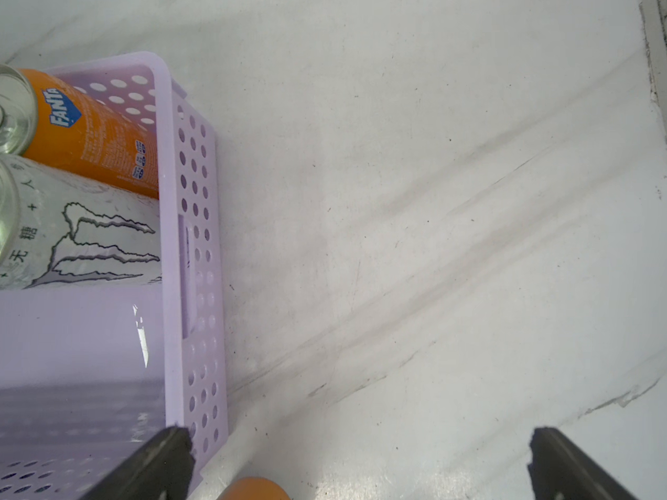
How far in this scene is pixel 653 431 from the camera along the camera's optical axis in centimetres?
22.4

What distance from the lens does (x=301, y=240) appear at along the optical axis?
279 mm

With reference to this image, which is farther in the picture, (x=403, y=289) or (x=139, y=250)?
(x=403, y=289)

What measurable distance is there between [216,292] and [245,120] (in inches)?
5.21

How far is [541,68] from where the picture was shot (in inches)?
10.05

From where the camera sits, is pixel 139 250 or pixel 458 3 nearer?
pixel 139 250

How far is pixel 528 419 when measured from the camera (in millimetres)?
239

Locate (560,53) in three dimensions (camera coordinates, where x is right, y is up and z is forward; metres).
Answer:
(0.173, 0.140, 0.254)

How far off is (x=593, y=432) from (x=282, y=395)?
22.3 cm

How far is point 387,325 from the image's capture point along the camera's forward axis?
0.858 ft

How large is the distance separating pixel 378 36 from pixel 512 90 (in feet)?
0.370

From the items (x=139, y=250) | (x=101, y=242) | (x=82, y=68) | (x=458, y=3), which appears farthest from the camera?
(x=458, y=3)

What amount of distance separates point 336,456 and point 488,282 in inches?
6.46

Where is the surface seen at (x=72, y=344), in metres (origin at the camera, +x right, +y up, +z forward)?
(-0.214, -0.073, 0.311)

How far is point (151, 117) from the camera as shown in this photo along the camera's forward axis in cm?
28.2

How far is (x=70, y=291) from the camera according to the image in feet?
1.035

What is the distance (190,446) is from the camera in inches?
4.05

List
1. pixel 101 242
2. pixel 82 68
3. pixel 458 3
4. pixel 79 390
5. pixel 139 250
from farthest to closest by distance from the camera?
1. pixel 79 390
2. pixel 458 3
3. pixel 82 68
4. pixel 139 250
5. pixel 101 242

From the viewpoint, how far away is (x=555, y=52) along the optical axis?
254mm

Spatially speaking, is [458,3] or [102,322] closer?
[458,3]

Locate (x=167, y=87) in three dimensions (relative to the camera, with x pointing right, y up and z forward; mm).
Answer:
(-99, 91, 220)

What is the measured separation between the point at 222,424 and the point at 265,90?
24.5 centimetres

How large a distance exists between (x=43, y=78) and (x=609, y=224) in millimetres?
367
